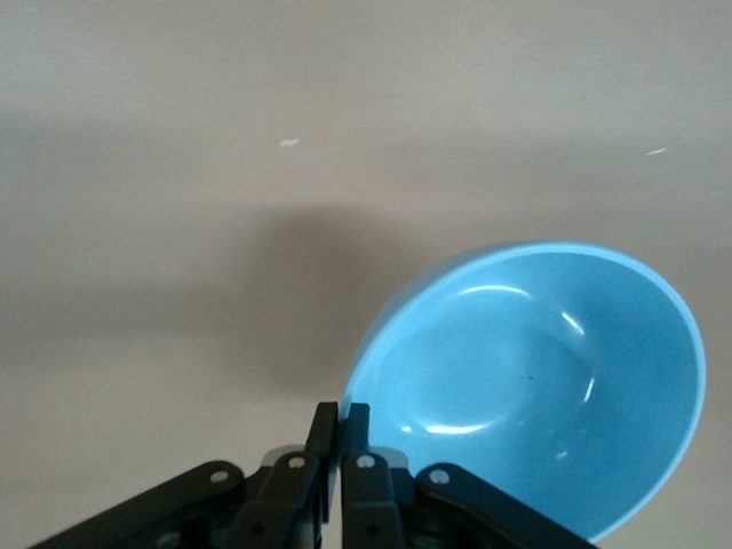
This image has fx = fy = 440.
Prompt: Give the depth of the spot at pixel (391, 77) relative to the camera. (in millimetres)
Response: Around 250 mm.

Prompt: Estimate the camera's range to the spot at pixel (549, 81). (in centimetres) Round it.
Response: Roughly 26 cm.

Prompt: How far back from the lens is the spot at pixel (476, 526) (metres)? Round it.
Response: About 0.09 m.

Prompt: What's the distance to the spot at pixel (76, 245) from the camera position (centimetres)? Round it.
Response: Around 26 cm.

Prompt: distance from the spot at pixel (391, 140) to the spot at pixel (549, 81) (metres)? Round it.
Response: It's about 0.10 m.

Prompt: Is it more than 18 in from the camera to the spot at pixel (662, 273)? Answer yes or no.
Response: No

